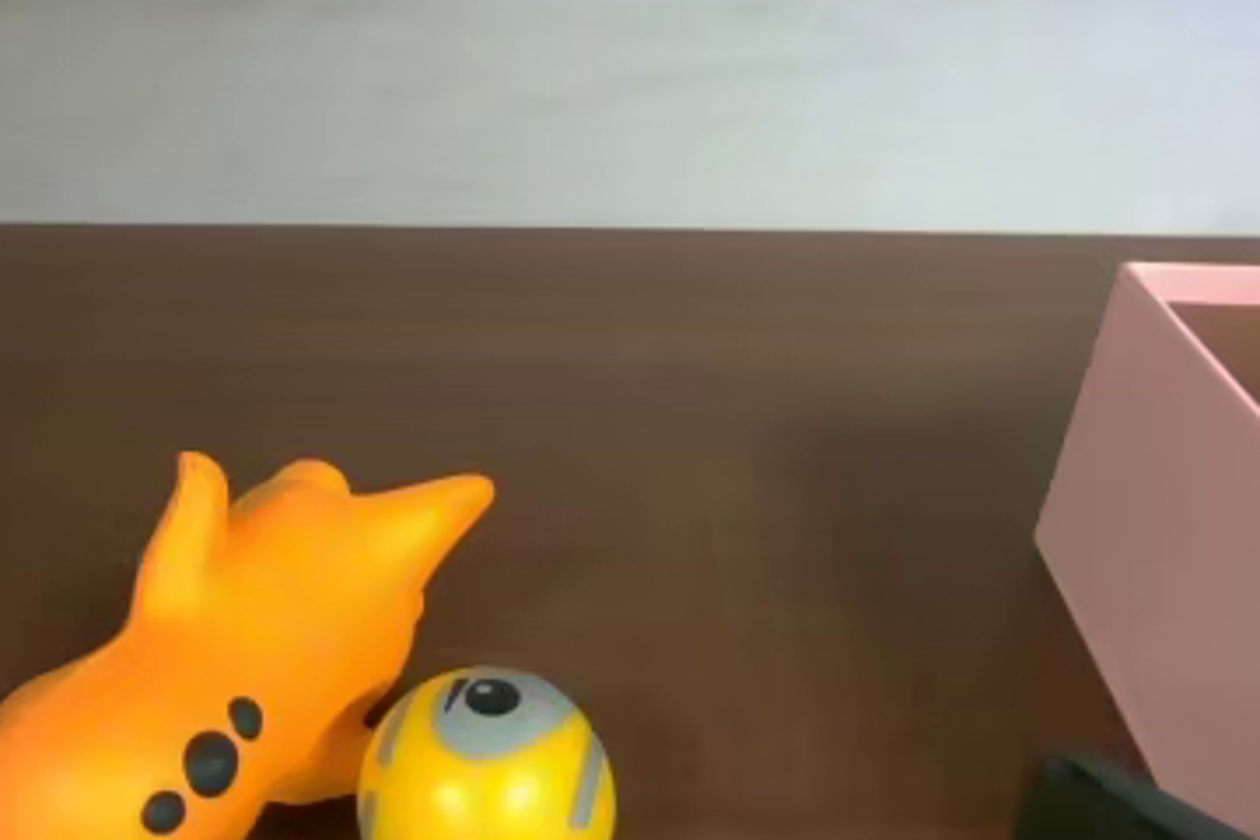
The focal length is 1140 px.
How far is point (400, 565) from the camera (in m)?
0.306
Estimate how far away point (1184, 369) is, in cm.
29.5
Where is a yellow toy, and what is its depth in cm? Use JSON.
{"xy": [484, 789], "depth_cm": 23.9}
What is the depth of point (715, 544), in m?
0.385
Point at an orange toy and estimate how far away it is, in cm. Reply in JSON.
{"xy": [194, 726], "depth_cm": 24.4}
